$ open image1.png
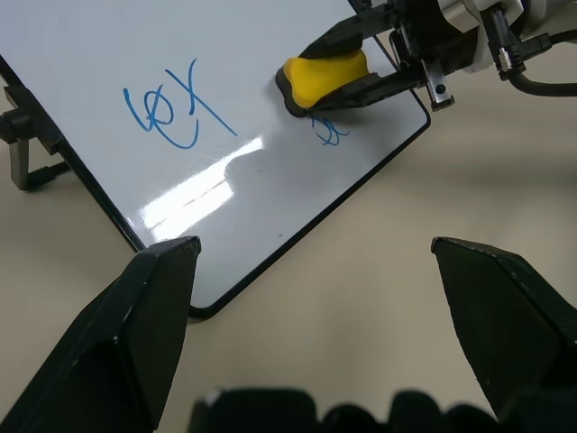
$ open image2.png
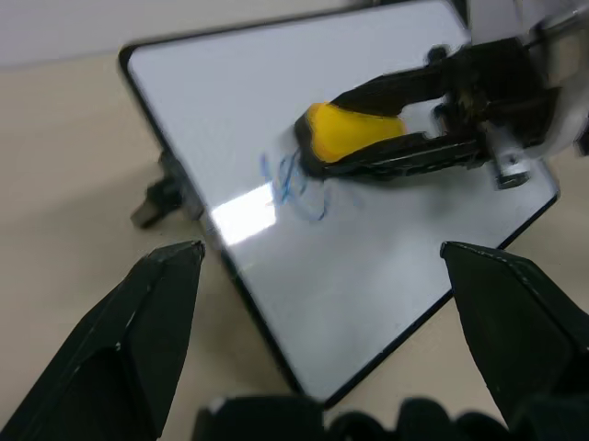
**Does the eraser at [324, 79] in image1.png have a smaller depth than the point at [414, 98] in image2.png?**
no

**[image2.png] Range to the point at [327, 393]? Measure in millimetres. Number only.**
173

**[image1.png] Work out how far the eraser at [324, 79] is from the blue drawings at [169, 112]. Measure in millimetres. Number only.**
103

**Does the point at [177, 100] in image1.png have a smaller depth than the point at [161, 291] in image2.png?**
no

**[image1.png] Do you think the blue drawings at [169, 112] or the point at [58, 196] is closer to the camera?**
blue drawings at [169, 112]

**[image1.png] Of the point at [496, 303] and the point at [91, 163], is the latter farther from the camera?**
yes

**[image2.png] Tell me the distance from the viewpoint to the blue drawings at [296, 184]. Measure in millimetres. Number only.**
197

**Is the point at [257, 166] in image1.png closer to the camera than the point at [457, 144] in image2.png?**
no

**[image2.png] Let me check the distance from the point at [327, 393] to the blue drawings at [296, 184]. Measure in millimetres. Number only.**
106

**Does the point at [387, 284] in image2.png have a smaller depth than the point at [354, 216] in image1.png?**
yes

